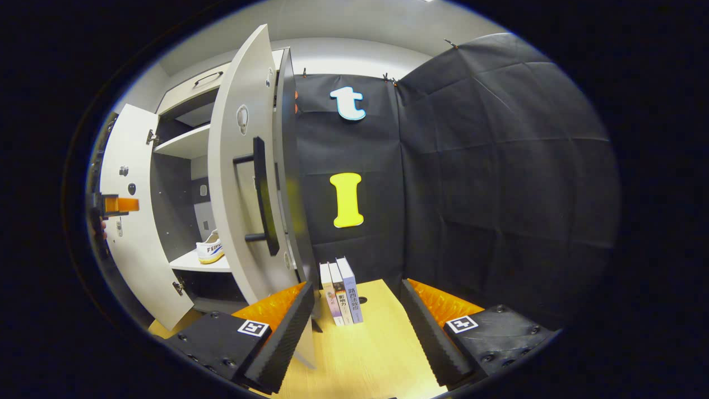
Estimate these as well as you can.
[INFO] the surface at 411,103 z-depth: 81.9 cm
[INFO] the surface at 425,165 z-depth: 81.4 cm
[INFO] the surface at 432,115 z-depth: 71.1 cm
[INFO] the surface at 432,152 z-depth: 76.3 cm
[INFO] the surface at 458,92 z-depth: 53.5 cm
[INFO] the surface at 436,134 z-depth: 71.5 cm
